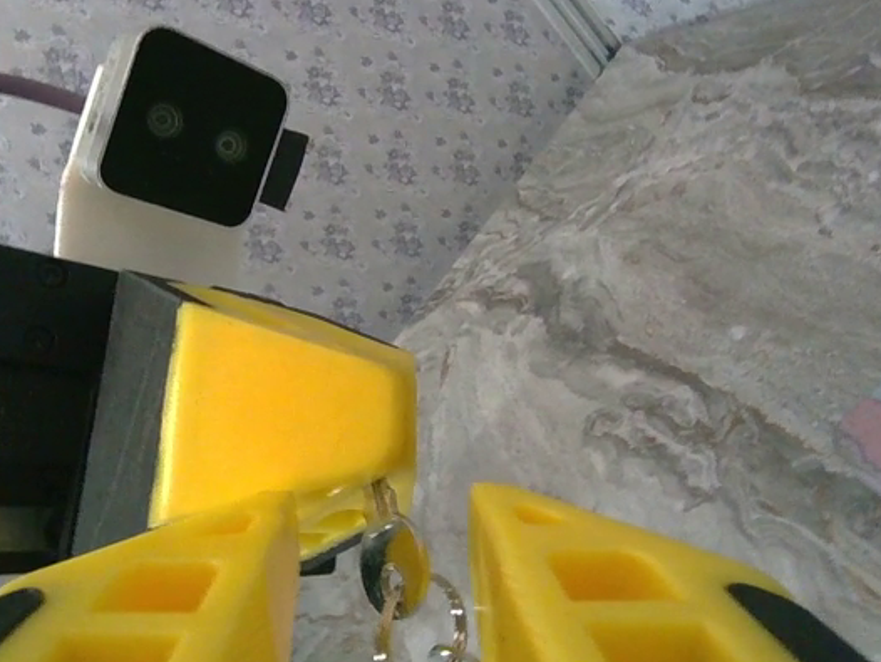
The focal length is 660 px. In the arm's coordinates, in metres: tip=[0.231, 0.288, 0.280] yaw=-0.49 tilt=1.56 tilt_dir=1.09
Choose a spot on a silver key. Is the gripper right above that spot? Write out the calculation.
Silver key: at (394, 553)
Where the gripper would land: (383, 520)
Gap right in the picture ≈ -0.001 m
Gap up in the picture ≈ -0.003 m
Picture right, in the arm's axes = (cos(yaw), sin(yaw)) = (cos(-0.49), sin(-0.49)) = (0.882, -0.471)
Picture up, in the arm's axes = (-sin(yaw), cos(yaw)) = (0.471, 0.882)
Move = gap right × picture right + gap up × picture up = -0.001 × (0.882, -0.471) + (-0.003) × (0.471, 0.882) = (-0.002, -0.002) m
New position = tip + move = (0.231, 0.288) + (-0.002, -0.002) = (0.229, 0.286) m
Distance to move = √((-0.002)² + (-0.002)²) = 0.003 m
Lined up (within 0.02 m)? 0.003 < 0.02, so yes
